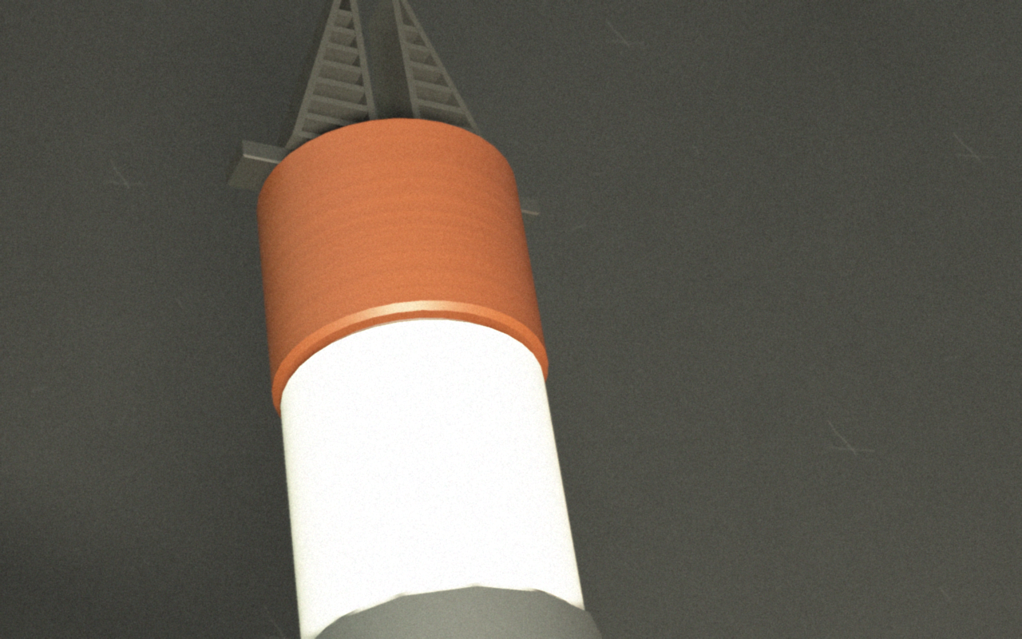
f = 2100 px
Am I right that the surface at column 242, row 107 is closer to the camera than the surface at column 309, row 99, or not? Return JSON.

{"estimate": false}

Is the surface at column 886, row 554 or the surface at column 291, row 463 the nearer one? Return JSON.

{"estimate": "surface at column 291, row 463"}

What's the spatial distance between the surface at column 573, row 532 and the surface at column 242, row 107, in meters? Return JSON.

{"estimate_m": 0.5}

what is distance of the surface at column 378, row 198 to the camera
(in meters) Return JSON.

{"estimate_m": 0.5}

